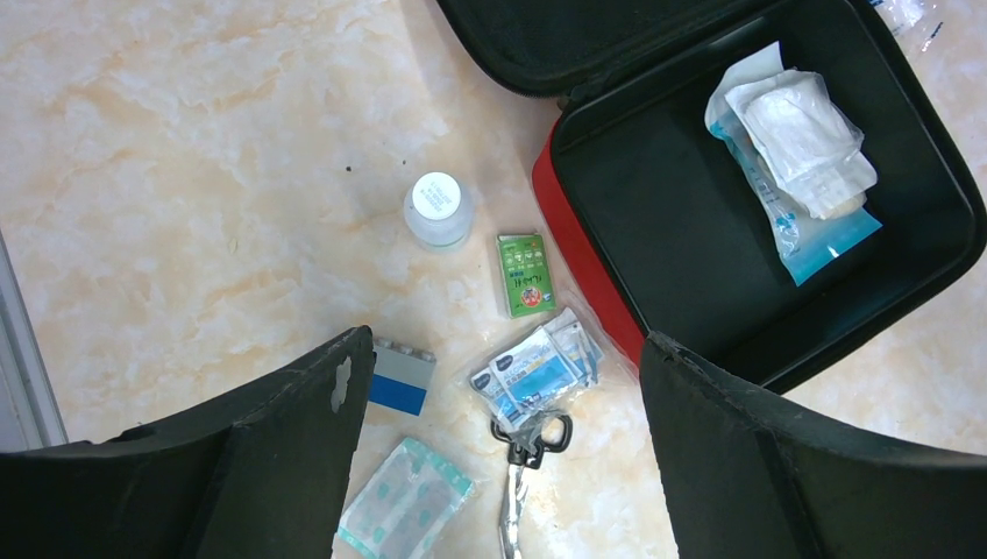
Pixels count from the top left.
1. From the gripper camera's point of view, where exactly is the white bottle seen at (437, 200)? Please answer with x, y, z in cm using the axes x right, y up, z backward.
(-3.8, 4.6, -29.5)
